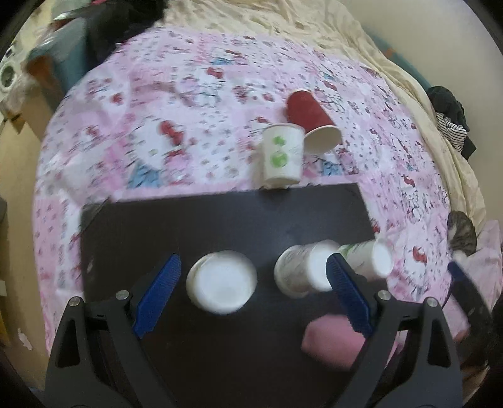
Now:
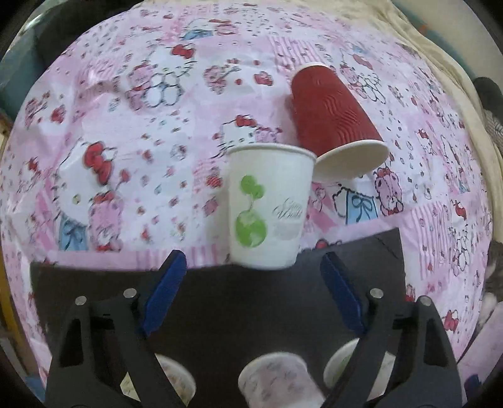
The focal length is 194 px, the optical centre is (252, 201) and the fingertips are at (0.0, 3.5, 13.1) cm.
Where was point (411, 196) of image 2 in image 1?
[363, 165]
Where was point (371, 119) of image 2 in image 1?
[334, 121]
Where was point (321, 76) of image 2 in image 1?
[304, 97]
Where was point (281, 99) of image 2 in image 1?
[280, 110]
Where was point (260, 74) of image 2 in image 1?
[266, 94]
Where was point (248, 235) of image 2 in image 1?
[279, 161]
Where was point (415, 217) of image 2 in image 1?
[367, 177]
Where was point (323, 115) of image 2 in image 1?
[306, 117]
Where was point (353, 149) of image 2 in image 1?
[322, 130]
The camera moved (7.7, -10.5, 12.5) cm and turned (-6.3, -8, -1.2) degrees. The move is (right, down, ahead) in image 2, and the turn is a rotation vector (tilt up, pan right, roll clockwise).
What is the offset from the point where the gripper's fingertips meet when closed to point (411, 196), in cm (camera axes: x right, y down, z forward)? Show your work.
Match in image 1: (363, 165)
Lens distortion: too large to triangulate
Depth by eye ~ 20.0 cm
Right of the camera ~ 21.8 cm
Down from the camera ~ -0.6 cm
From the fingertips = (right, down, depth) - fingertips = (21.8, -0.6, 20.0) - (0.0, 3.5, 13.1) = (21.8, -4.1, 6.9) cm
Would closing now pinch that exact spot? no
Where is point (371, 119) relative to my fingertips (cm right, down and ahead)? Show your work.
Match in image 1: (334, 121)
Lens distortion: significant, but it mostly cancels in the depth
With the camera's turn undone = (334, 121) rotated by (6.3, 8, 1.2) degrees = (376, 90)
Disparity in y = 90 - 119 = -29 px
Pixels from centre = 90 - 201 = -111 px
Depth = (focal length * move down - pixels from centre * move ahead) / disparity = (194 * (-10.5) - (-111) * 12.5) / (-29) = (-2037 - (-1387.5)) / (-29) = -649.5 / (-29) = 22.4 cm
Right of the camera ~ 17.2 cm
Down from the camera ~ -11.9 cm
From the fingertips = (right, down, depth) - fingertips = (17.2, -11.9, 22.4) - (0.0, 3.5, 13.1) = (17.2, -15.4, 9.3) cm
Would closing now pinch that exact spot? no
